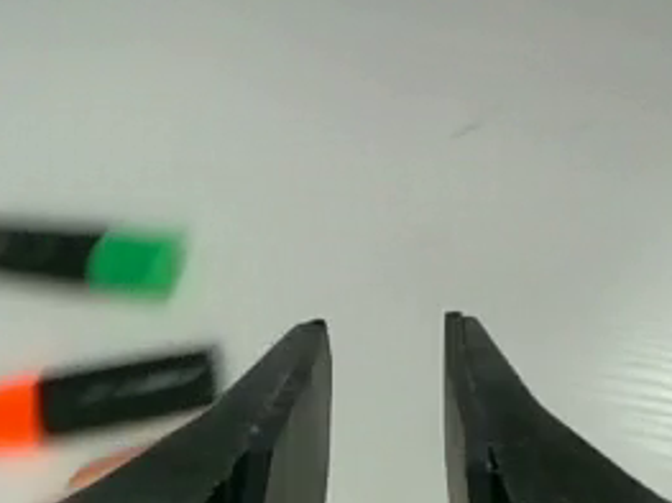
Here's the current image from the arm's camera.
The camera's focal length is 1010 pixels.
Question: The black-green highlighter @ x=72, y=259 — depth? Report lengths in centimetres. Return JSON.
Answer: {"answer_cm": 42.6}

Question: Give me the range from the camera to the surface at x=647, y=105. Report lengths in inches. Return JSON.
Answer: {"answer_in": 15.3}

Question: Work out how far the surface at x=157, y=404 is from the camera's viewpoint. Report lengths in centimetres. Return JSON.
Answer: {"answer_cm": 39.5}

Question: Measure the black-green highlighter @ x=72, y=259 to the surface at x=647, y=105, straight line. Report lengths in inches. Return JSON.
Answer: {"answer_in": 9.5}

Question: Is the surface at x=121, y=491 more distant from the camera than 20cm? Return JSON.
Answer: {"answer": false}

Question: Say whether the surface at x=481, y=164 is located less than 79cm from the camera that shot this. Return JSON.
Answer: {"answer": true}

